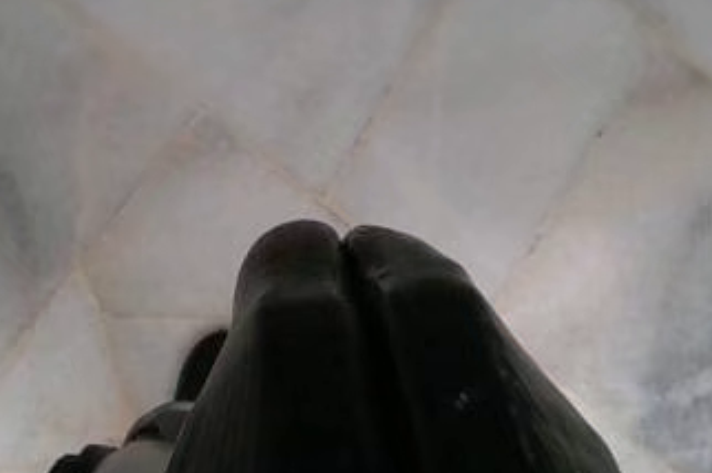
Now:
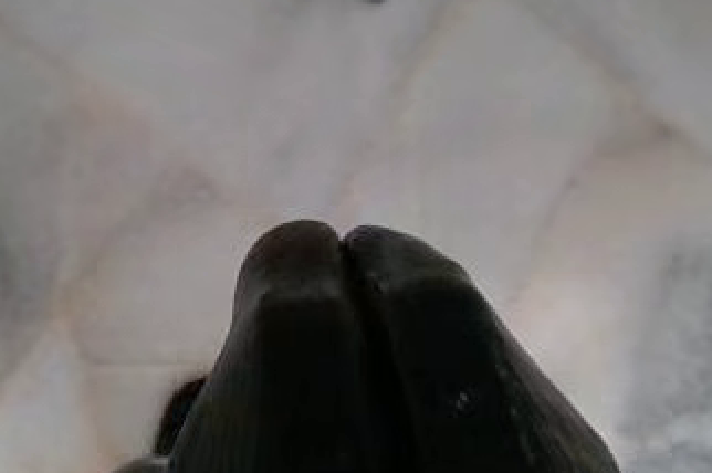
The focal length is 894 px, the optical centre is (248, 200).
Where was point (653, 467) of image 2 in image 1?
[675, 419]
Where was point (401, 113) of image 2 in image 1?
[426, 60]
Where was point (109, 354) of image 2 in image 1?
[129, 306]
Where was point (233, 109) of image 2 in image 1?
[253, 56]
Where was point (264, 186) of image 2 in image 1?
[285, 136]
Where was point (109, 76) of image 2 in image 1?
[126, 21]
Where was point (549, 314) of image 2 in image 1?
[575, 266]
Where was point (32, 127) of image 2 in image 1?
[47, 74]
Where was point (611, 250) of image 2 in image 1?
[639, 201]
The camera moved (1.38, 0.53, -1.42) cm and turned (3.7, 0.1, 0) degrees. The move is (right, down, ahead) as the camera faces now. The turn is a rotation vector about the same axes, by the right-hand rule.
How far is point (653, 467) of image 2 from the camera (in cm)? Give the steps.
Match in image 1: (675, 419)
Lens distortion: small
Without the rotation = (675, 419) rotated by (-3.7, -0.1, 0) degrees = (681, 481)
Parallax in x = 681 - 653 = 28 px
Pixels from centre = 681 - 248 = 433 px
Depth = (focal length * move right - pixels from centre * move ahead) / parallax = (894 * 1.38 - 433 * (-1.42)) / 28 = (1233.72 - (-614.86)) / 28 = 1848.58 / 28 = 66.0 cm
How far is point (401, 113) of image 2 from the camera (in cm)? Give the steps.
Match in image 1: (426, 60)
Lens distortion: small
Without the rotation = (426, 60) rotated by (-3.7, -0.1, 0) degrees = (423, 119)
Parallax in x = 423 - 401 = 22 px
Pixels from centre = 423 - 248 = 175 px
Depth = (focal length * move right - pixels from centre * move ahead) / parallax = (894 * 1.38 - 175 * (-1.42)) / 22 = (1233.72 - (-248.5)) / 22 = 1482.22 / 22 = 67.4 cm
